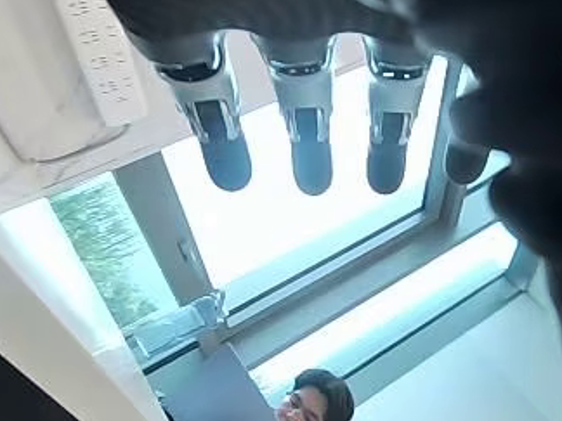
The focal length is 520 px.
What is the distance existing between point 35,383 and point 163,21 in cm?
43.9

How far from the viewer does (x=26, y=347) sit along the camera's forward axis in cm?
41.3

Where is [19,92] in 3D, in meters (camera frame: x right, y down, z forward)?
(-0.387, -0.177, 0.931)

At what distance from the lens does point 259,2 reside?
0.306 feet

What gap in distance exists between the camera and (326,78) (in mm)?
171

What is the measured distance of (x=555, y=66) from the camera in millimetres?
62

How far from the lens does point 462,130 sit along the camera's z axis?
3.43 inches

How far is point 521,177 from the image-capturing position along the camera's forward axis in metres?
0.09

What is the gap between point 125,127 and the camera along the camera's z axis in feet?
3.43

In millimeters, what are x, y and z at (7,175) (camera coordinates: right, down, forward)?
(-363, -44, 830)

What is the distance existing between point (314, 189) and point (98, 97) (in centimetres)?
84.3

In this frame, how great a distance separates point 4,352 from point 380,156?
0.33 metres

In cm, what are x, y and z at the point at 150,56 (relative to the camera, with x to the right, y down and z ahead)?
(-2.5, -3.1, 11.8)

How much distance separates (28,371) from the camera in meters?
0.43

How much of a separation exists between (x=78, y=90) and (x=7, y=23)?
14.6 cm

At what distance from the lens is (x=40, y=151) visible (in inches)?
40.24

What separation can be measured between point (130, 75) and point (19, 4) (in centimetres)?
18.4
